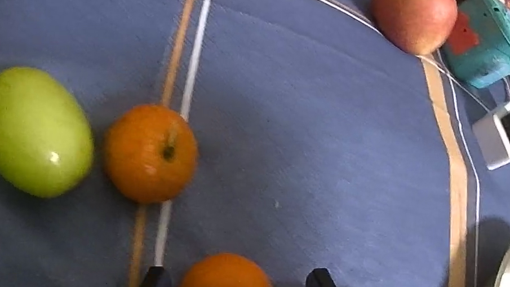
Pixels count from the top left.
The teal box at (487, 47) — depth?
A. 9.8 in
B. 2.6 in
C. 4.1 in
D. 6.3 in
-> A
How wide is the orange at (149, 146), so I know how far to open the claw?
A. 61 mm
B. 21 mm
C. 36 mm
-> C
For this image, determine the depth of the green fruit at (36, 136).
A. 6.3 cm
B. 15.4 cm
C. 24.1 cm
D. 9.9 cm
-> D
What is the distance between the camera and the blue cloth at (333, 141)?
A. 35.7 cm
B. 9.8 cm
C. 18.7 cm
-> C
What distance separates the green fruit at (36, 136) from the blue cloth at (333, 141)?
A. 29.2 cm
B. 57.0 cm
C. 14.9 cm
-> C
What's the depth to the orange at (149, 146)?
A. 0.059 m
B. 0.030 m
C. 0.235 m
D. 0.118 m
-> D
